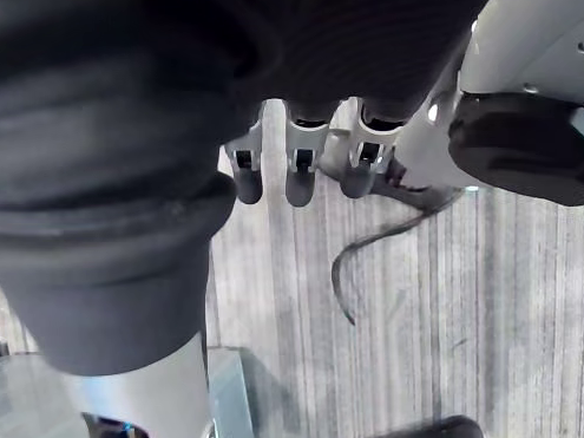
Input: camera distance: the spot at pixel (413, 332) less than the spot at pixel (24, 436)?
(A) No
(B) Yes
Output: A
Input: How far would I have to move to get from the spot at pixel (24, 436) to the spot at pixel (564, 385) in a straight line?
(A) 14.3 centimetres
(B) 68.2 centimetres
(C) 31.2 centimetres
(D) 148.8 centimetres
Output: B
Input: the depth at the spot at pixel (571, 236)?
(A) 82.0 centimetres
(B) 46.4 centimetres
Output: B
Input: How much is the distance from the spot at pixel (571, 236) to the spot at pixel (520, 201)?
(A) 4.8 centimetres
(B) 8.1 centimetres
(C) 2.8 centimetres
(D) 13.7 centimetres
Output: B
